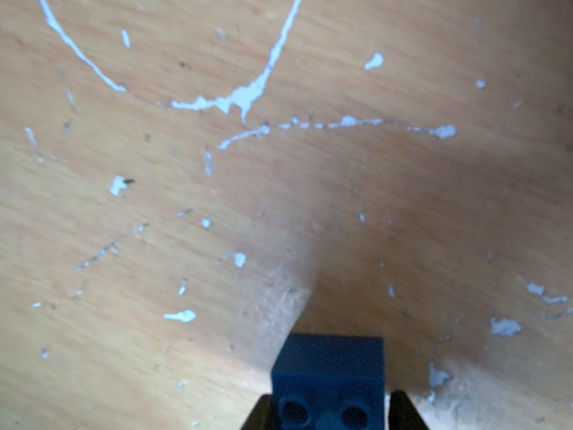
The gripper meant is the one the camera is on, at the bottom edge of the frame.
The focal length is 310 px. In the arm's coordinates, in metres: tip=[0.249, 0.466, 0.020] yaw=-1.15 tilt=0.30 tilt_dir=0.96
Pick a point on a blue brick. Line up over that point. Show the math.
Blue brick: pixel (326, 373)
Where the gripper would land: (326, 410)
Offset right in the image ≈ 0.001 m
Offset up in the image ≈ 0.017 m
Image right, in the arm's axes = (cos(yaw), sin(yaw)) = (cos(-1.15), sin(-1.15)) = (0.408, -0.913)
Image up, in the arm's axes = (-sin(yaw), cos(yaw)) = (0.913, 0.408)
Move = offset right · image right + offset up · image up = 0.001 · (0.408, -0.913) + 0.017 · (0.913, 0.408) = (0.016, 0.006) m
Goal = tip + move = (0.249, 0.466) + (0.016, 0.006) = (0.265, 0.472) m
Length of the move = √(0.016² + 0.006²) = 0.017 m
Lined up before moving (within 0.02 m)? 0.017 < 0.02, so yes
